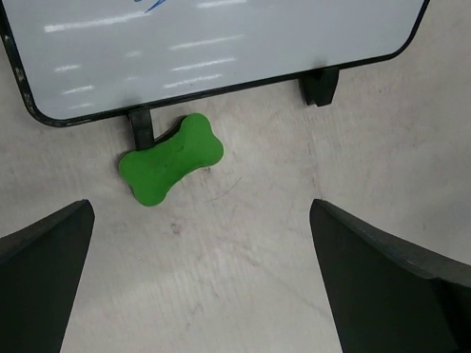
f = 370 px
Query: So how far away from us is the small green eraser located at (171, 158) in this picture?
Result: The small green eraser located at (171, 158) sits about 0.26 m away.
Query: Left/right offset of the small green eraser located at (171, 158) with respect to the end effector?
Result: I'd say 0.02 m left.
